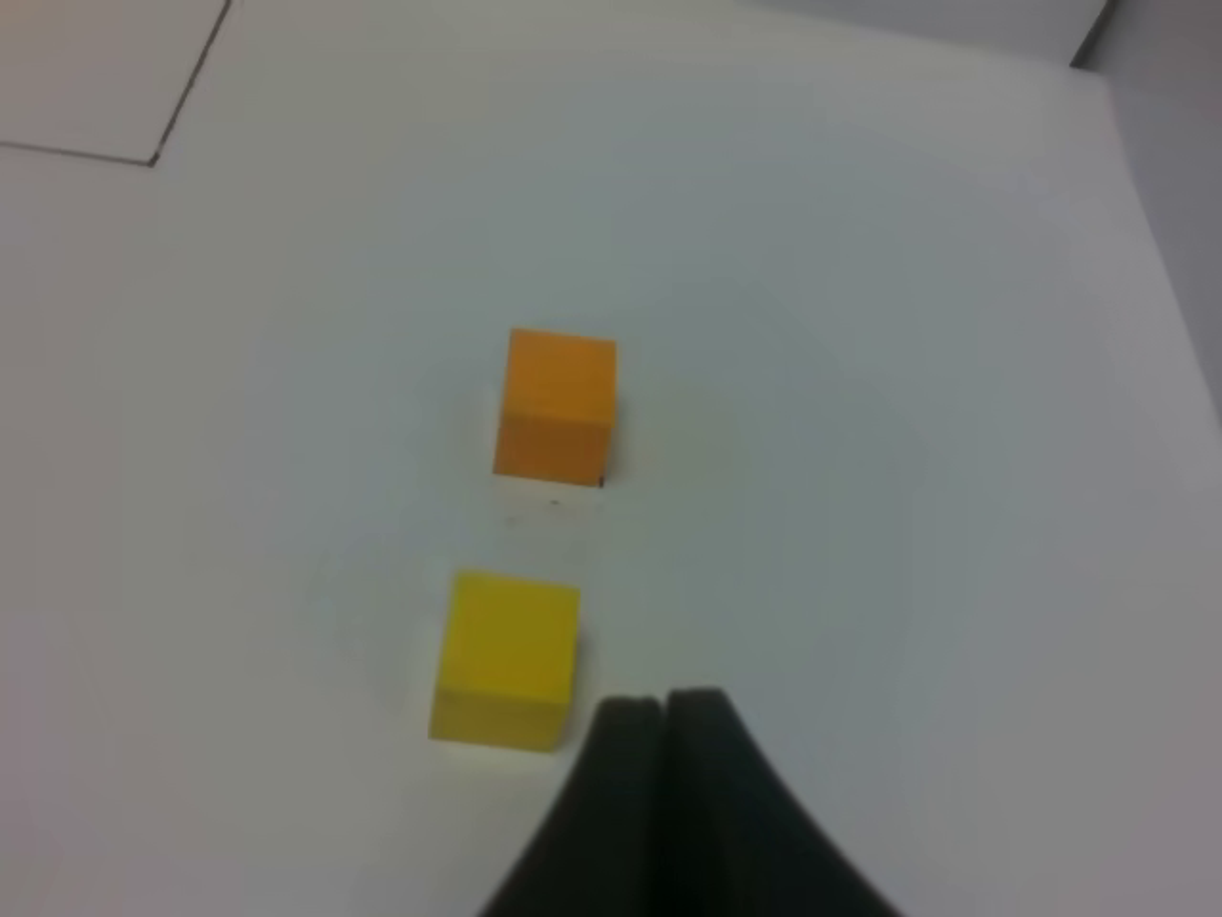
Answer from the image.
When the yellow cube at (503, 692) and the orange block are compared by distance to the camera, the closer is the yellow cube.
A gripper closing on the yellow cube at (503, 692) needs an opening of about 1.6 inches.
The width of the orange block is 1.6 inches.
